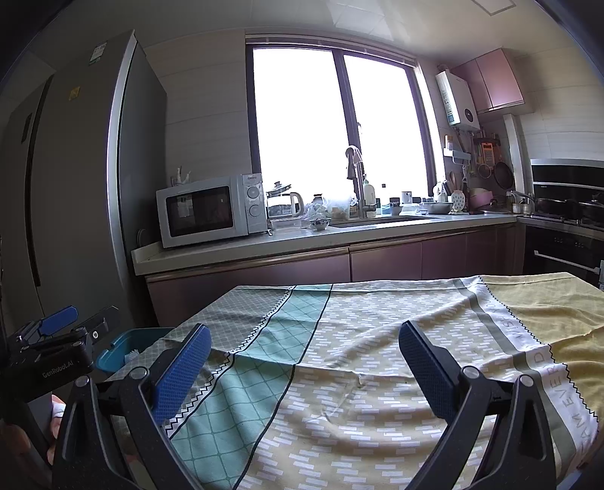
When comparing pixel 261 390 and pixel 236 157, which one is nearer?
pixel 261 390

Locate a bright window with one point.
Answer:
[336,124]

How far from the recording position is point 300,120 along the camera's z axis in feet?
4.310

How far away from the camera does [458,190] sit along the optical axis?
57.79 inches

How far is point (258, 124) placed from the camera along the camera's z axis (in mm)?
1258

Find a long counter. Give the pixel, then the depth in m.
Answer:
[302,241], 0.756 m

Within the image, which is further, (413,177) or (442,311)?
(413,177)

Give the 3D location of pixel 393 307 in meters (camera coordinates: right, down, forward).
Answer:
(0.159, 0.081, 0.382)

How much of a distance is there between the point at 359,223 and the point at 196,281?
889mm

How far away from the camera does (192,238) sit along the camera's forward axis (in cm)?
84.6

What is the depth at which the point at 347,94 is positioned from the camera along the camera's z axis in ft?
4.349

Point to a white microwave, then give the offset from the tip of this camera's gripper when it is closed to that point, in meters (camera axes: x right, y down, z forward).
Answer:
(211,209), offset (-0.359, -0.238, 0.715)

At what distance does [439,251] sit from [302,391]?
3.075ft

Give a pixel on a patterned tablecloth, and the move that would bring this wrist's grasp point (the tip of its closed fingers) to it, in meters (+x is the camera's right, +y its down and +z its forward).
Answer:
(340,358), offset (0.043, 0.081, 0.132)

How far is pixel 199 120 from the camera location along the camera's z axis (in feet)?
3.443

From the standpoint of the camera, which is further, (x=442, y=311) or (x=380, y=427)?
(x=442, y=311)

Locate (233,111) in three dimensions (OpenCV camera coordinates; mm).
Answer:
(-403, -866, 1093)

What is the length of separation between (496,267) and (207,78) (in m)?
2.135

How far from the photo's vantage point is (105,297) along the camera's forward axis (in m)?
0.536

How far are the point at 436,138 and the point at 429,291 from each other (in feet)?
5.592

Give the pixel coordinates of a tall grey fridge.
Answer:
(76, 181)

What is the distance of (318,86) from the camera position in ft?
4.214
